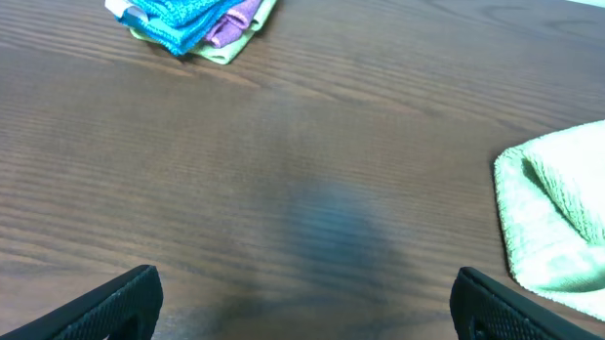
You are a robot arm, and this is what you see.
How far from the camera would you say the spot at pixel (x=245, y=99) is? About 283 millimetres from the camera.
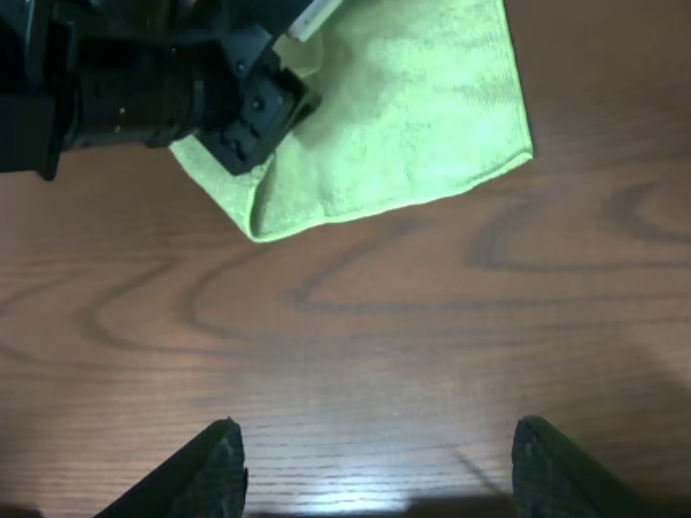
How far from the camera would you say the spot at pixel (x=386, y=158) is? About 395 millimetres from the camera.
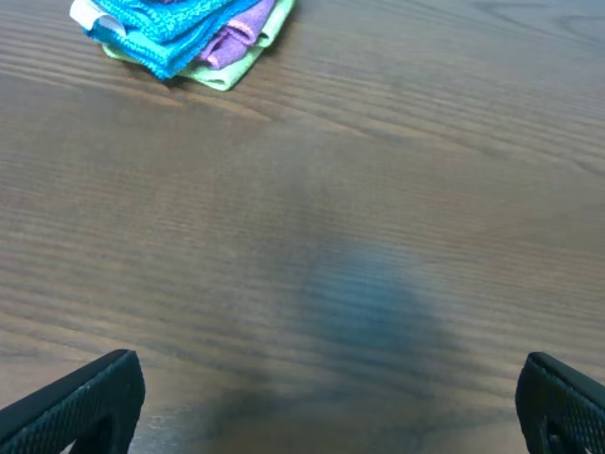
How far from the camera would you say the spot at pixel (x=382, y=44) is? About 371 millimetres from the camera.
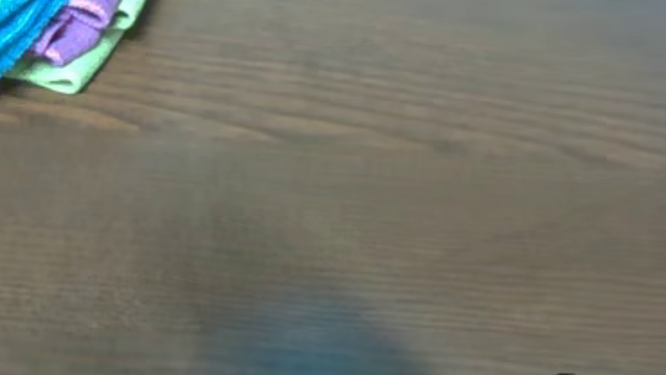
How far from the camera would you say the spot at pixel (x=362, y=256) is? About 274 millimetres from the camera.
